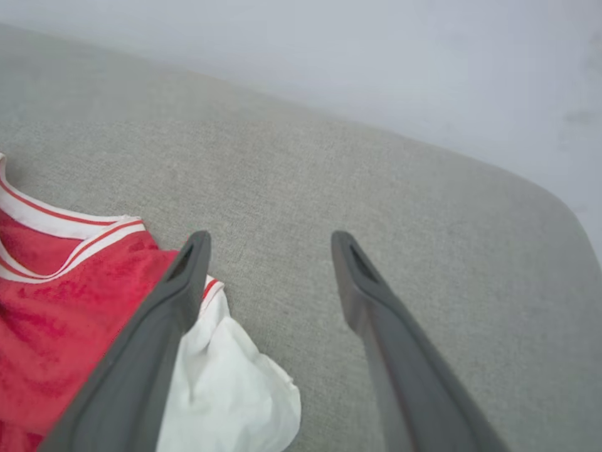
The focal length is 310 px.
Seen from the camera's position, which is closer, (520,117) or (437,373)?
(437,373)

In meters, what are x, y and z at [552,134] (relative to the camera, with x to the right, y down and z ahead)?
(0.375, -0.138, 0.485)

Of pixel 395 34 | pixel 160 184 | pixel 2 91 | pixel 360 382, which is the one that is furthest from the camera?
pixel 395 34

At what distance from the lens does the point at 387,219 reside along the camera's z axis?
286 millimetres

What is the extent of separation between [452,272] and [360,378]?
0.124 metres

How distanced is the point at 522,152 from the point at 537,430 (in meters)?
0.446

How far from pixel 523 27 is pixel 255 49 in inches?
14.93

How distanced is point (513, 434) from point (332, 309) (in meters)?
0.134

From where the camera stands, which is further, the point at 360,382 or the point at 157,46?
the point at 157,46

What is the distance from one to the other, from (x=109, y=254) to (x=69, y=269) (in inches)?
1.12

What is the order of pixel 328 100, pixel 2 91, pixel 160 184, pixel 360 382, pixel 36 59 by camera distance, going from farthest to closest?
pixel 328 100 → pixel 36 59 → pixel 2 91 → pixel 160 184 → pixel 360 382

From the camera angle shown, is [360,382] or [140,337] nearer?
[140,337]

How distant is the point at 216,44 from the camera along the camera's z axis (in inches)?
20.48

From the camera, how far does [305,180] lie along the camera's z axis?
0.959ft

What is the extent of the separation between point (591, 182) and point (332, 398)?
0.582 m

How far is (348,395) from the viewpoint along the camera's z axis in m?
0.193

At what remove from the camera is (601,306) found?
0.290 m

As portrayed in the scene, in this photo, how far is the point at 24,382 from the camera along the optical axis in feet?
0.435

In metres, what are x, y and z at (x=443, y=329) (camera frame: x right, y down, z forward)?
(0.103, 0.075, 0.234)

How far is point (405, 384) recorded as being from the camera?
6.4 centimetres

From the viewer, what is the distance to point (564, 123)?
46.9 cm

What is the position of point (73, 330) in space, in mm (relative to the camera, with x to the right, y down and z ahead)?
(-120, 55, 147)

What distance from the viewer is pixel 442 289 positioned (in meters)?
0.255
